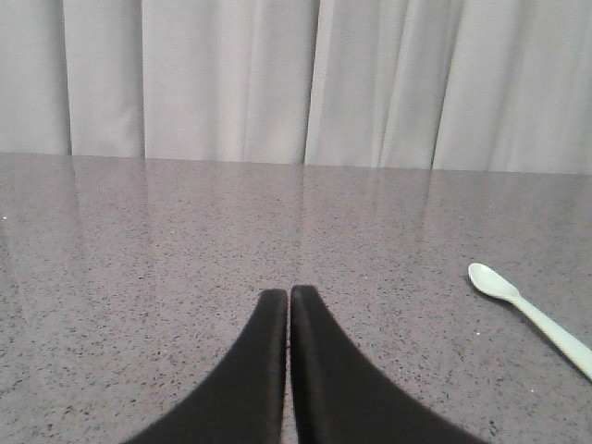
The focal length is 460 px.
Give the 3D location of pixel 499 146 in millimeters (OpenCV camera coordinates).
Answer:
(380, -101, 821)

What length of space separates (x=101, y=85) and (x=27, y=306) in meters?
0.48

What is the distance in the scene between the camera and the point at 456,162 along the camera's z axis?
811 millimetres

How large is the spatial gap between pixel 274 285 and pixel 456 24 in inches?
22.73

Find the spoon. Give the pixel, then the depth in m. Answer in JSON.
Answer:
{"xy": [535, 315], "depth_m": 0.353}

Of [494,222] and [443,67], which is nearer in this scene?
[494,222]

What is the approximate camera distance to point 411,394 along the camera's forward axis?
28.2 centimetres

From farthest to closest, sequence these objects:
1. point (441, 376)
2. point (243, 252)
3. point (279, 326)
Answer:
point (243, 252), point (441, 376), point (279, 326)

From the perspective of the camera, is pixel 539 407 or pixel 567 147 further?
pixel 567 147

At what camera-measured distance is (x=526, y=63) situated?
2.577 ft

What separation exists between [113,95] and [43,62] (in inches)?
4.43

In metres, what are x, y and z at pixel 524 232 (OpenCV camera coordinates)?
(0.282, 0.034, 0.546)

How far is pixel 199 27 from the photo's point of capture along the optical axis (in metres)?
0.72

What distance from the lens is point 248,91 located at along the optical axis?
0.75 metres

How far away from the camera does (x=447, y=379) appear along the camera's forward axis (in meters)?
0.30

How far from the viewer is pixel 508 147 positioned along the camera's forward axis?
0.82m

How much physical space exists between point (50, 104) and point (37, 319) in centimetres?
51.8

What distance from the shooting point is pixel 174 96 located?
0.75m
